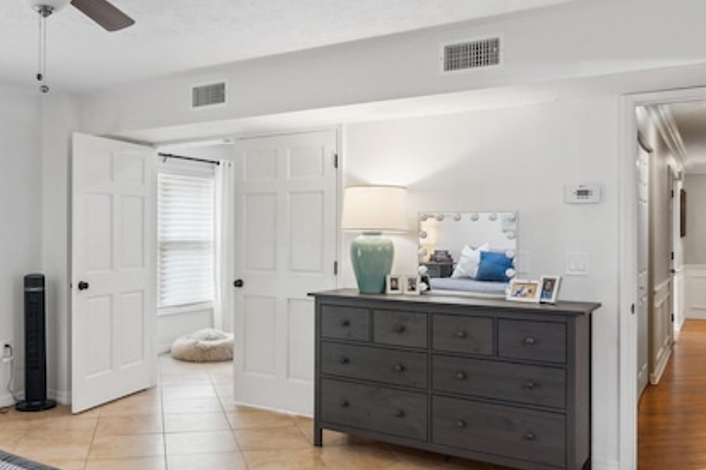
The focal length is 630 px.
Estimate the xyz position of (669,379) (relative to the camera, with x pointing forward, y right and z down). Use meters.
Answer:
(5.94, 2.75, 1.28)

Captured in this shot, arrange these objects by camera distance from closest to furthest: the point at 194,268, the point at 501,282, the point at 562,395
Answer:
the point at 562,395, the point at 501,282, the point at 194,268

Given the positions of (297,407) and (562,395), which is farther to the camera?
(297,407)

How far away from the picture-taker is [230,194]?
7.23 meters

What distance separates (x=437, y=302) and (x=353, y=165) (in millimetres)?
1261

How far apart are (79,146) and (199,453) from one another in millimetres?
2327

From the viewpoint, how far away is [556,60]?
3238mm

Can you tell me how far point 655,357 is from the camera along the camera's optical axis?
6009mm

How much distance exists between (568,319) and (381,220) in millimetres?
1235

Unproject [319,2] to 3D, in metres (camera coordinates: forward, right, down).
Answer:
(2.97, -0.16, -1.09)

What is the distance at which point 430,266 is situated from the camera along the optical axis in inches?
161

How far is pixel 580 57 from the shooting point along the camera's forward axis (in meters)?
3.19

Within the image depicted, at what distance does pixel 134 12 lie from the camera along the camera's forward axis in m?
3.01

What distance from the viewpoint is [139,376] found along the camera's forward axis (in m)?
4.97

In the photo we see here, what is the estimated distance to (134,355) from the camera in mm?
4897

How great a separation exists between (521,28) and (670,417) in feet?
10.0

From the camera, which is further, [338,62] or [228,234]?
[228,234]

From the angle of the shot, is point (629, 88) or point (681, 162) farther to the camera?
point (681, 162)

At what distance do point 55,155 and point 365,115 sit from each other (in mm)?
2466

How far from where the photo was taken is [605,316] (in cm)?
365

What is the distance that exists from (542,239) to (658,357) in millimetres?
3177

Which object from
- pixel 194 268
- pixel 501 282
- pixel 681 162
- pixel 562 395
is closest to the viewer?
pixel 562 395

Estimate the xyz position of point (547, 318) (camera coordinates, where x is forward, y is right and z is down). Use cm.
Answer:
(326, 95, 41)
